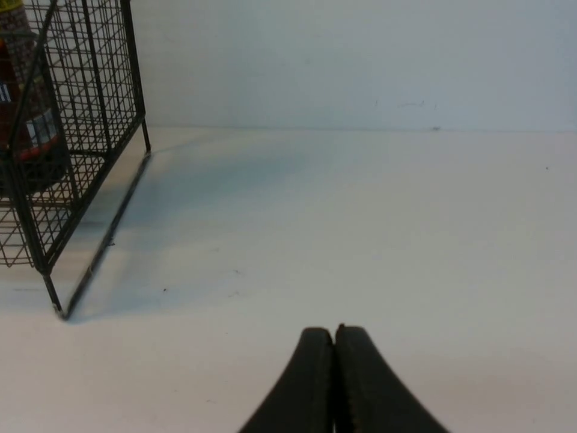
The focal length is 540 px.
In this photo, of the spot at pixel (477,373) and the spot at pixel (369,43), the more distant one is the spot at pixel (369,43).
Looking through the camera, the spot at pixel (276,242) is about 17 in away.
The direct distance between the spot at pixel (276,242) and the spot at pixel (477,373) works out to 7 in.
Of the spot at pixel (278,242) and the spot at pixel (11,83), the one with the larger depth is the spot at pixel (278,242).
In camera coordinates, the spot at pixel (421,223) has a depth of 18 in.
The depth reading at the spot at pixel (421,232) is 17 in.
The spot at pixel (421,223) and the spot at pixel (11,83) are 12 in apart.
